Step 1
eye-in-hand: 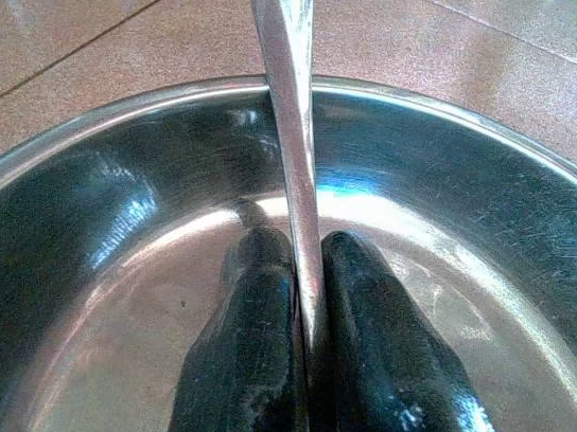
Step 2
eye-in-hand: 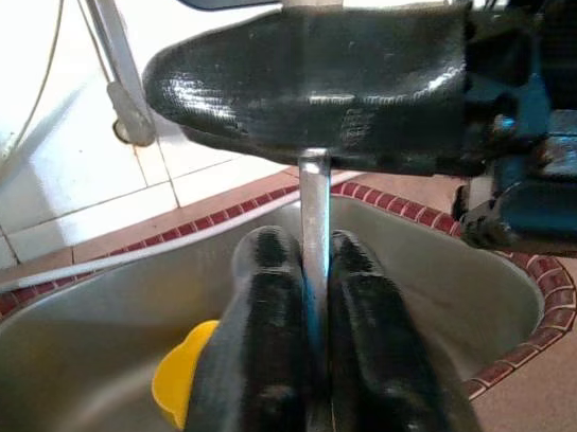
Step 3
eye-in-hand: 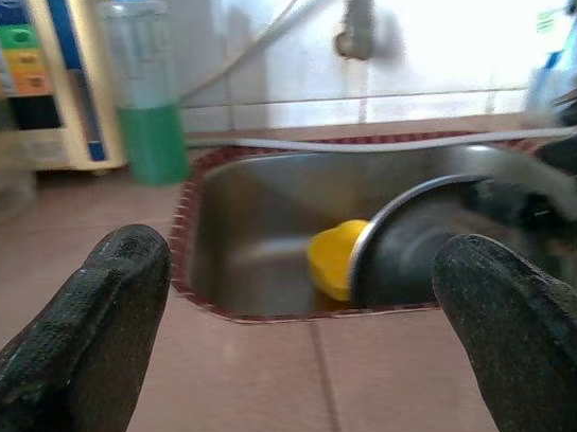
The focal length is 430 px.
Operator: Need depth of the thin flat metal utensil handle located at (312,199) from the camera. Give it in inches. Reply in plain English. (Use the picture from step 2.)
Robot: The thin flat metal utensil handle located at (312,199) sits about 3.4 in away.
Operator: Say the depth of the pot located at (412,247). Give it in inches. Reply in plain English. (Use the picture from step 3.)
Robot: Maybe 13.1 in.
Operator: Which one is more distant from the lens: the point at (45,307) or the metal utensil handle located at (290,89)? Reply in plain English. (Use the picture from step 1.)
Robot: Farther: the point at (45,307)
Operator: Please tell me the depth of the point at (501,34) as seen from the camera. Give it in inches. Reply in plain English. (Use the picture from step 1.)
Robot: 7.8 in, roughly.
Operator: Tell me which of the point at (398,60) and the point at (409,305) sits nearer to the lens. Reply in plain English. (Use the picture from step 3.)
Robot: That would be the point at (409,305).
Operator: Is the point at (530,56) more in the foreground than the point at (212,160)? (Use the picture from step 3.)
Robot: No
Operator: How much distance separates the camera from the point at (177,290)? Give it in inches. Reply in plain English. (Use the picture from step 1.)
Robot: Maybe 4.3 in.
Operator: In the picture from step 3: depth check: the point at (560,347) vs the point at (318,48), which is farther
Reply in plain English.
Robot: I think the point at (318,48).
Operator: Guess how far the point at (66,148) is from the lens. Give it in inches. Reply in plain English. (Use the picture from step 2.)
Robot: Somewhere near 17.6 in.
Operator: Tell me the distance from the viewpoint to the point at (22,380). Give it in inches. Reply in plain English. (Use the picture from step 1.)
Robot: Approximately 3.7 in.
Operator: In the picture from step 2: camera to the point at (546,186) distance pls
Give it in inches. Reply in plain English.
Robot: Depth: 2.8 in.
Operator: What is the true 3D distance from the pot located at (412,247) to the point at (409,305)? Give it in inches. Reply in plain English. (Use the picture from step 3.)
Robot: That's roughly 3.4 in.
